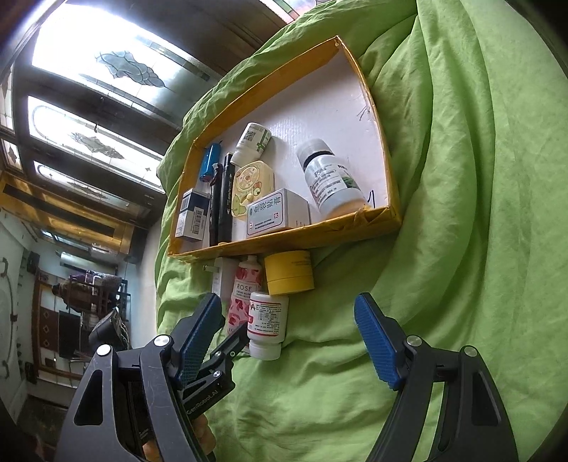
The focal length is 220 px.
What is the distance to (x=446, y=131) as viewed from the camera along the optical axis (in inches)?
4.00

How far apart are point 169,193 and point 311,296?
1.410 ft

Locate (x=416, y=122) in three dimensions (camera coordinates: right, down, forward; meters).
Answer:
(0.106, -0.096, 0.135)

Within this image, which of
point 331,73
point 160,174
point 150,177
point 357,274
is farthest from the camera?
point 150,177

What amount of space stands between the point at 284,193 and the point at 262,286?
0.096m

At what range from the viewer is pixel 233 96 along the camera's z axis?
294mm

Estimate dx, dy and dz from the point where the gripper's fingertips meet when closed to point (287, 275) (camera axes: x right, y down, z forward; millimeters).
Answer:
(0, -10, 37)

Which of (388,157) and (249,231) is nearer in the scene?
(388,157)

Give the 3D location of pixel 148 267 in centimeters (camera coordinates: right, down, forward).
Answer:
(-149.5, 29.0, 203.3)

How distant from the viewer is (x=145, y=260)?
7.184 feet

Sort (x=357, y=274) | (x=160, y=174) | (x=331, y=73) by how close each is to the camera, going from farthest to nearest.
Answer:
(x=160, y=174) > (x=331, y=73) > (x=357, y=274)

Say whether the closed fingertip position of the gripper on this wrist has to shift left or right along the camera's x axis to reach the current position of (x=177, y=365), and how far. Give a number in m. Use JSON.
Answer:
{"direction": "left", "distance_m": 0.041}

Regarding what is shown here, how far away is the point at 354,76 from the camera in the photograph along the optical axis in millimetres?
181

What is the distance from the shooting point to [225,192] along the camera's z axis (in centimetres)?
27.1

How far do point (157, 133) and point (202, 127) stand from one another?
1124 mm

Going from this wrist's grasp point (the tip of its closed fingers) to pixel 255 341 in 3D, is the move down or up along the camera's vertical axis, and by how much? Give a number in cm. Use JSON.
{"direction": "down", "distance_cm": 5.3}

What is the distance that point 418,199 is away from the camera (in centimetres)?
12.9

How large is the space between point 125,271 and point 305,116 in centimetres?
398.3

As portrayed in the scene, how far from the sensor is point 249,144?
23.5 cm

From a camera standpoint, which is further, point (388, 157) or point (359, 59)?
point (359, 59)

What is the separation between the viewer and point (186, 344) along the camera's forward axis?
0.235 ft

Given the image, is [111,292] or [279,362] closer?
[279,362]

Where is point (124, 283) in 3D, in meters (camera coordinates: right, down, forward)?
(-2.529, 0.673, 2.694)

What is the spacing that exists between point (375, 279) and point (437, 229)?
55 millimetres

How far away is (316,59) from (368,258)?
24.1 cm

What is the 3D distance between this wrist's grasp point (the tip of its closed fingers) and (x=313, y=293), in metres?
0.052

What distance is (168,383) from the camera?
0.051 m
